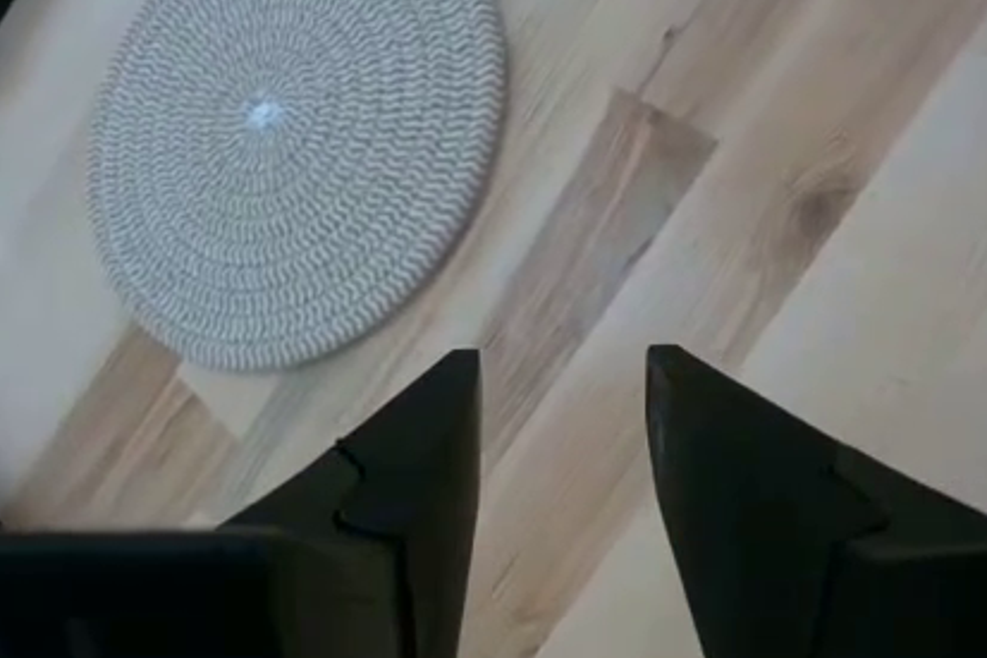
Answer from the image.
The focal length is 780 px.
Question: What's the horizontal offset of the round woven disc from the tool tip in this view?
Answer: Left: 89 mm.

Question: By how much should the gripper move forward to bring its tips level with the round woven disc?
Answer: Approximately 205 mm.

